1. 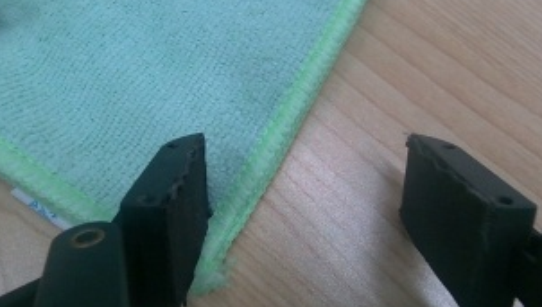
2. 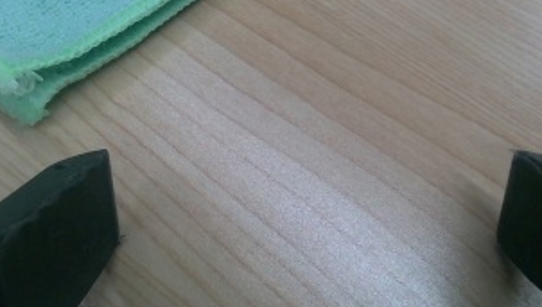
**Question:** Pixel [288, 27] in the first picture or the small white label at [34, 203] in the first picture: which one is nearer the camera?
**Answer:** the small white label at [34, 203] in the first picture

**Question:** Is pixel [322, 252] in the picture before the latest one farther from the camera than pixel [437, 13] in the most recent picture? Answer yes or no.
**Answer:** no

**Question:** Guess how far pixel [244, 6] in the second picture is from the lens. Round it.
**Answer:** 5 inches

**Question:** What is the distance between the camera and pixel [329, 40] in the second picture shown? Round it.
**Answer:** 5 inches

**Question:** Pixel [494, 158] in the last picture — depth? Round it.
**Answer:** 4 inches

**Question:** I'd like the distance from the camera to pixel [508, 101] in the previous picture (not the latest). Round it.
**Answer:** 5 inches

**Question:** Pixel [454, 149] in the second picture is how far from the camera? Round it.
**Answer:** 4 inches

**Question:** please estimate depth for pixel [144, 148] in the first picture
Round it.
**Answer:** 4 inches

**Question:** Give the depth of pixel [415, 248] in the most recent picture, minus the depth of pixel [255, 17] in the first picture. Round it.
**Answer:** -1 inch

